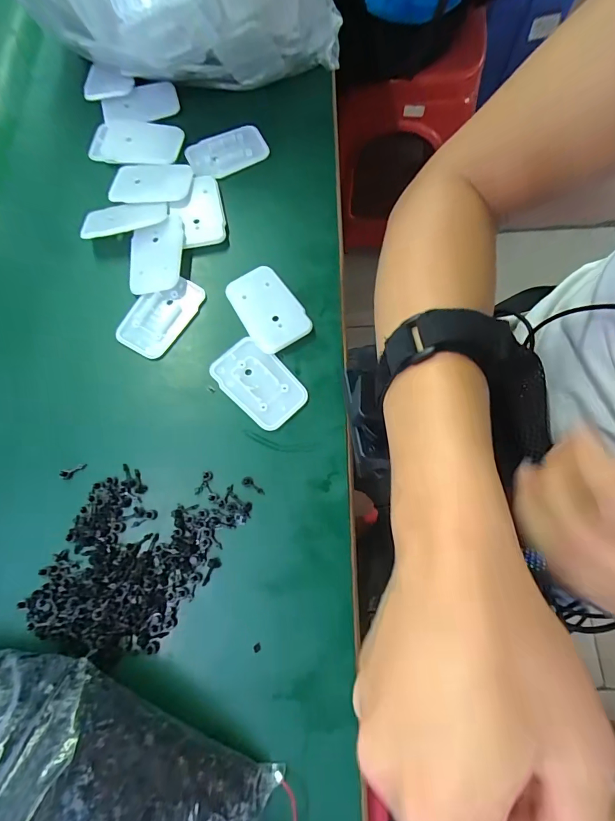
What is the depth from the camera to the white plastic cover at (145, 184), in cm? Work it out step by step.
Edges: (111, 185), (191, 184)
Actual size parallel to the image plane: about 6.9 cm
Apparent size = sqrt((191 - 111)^2 + (185 - 184)^2) = 80 px
Focal length: about 380 px
Distance = focal length * actual size / apparent size = 380 * 6.9 / 80 = 32.8 cm
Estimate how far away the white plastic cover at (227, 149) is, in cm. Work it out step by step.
Edges: (191, 167), (263, 138)
Actual size parallel to the image plane: about 6.9 cm
Apparent size = sqrt((263 - 191)^2 + (167 - 138)^2) = 78 px
Distance = focal length * actual size / apparent size = 380 * 6.9 / 78 = 33.6 cm
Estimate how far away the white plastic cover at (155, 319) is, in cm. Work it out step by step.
Edges: (188, 280), (132, 351)
Actual size parallel to the image plane: about 7.0 cm
Apparent size = sqrt((188 - 132)^2 + (351 - 280)^2) = 90 px
Distance = focal length * actual size / apparent size = 380 * 7.0 / 90 = 29.6 cm
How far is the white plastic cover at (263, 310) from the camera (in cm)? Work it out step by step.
Edges: (248, 272), (290, 345)
Actual size parallel to the image plane: about 6.4 cm
Apparent size = sqrt((290 - 248)^2 + (345 - 272)^2) = 84 px
Distance = focal length * actual size / apparent size = 380 * 6.4 / 84 = 29.0 cm
